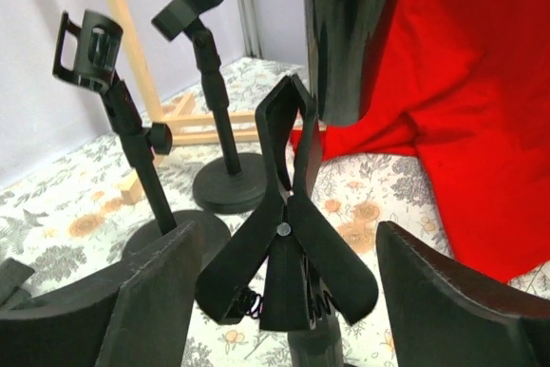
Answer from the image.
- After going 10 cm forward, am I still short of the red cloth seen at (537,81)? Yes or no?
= Yes
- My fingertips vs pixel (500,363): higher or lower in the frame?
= Higher
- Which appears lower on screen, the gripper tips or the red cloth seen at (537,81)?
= The gripper tips
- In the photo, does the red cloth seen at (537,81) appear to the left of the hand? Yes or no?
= No
